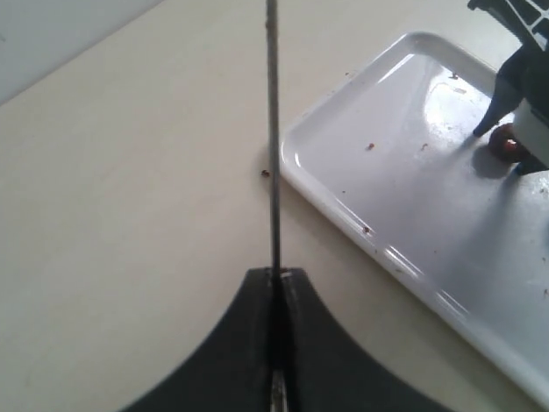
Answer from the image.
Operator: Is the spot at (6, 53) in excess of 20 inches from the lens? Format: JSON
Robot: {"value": false}
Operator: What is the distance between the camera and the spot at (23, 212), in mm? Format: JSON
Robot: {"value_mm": 269}
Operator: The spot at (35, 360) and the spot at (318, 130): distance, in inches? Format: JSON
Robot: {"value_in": 8.7}
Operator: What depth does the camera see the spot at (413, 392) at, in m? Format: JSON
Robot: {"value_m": 0.065}
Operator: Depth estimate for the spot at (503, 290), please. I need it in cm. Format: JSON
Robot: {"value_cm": 27.0}
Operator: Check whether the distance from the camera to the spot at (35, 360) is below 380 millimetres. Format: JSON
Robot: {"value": true}
